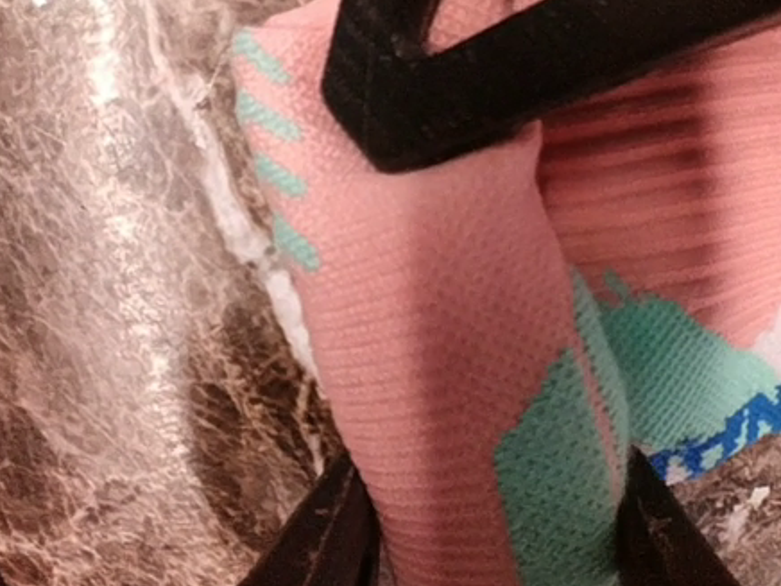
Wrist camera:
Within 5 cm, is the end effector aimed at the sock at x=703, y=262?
yes

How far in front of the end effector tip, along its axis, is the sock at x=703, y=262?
approximately 2 cm

